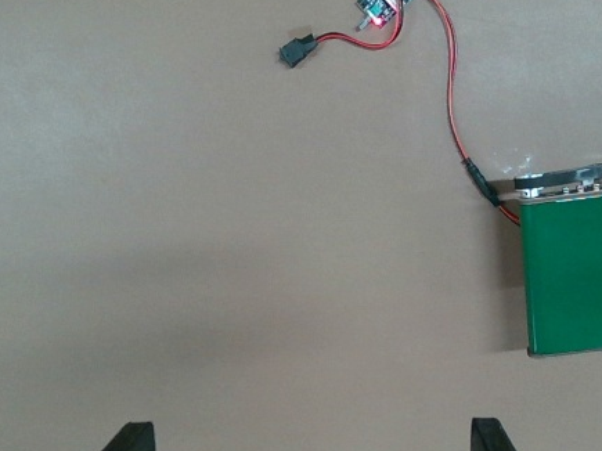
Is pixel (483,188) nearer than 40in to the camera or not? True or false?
true
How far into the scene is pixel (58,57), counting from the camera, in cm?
Close to 56.7cm.
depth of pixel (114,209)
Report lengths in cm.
58.7cm from the camera.
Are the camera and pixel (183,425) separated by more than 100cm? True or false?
false
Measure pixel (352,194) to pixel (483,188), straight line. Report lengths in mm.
137mm
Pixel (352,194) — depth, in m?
Roughly 0.562m.
